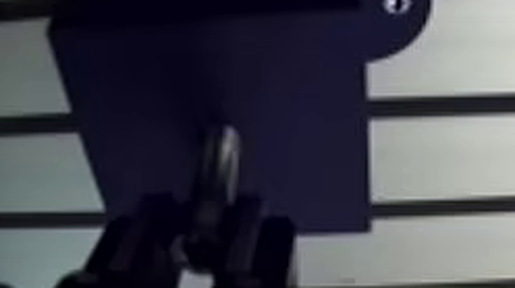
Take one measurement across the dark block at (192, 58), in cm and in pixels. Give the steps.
True span ≈ 7.4 cm
Edges: (57, 61), (366, 56)
Apparent span = √((366 − 57)² + (61 − 56)²) = 309 px
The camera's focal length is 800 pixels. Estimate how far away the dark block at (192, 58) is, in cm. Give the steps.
Depth = focal length × true span ÷ apparent span = 800 × 7.4 ÷ 309 = 19.2 cm
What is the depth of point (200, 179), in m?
0.182
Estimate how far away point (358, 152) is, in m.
0.201
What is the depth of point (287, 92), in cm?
18.9
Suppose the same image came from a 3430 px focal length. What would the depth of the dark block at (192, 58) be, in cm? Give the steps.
Depth = focal length × true span ÷ apparent span = 3430 × 7.4 ÷ 309 = 82.1 cm
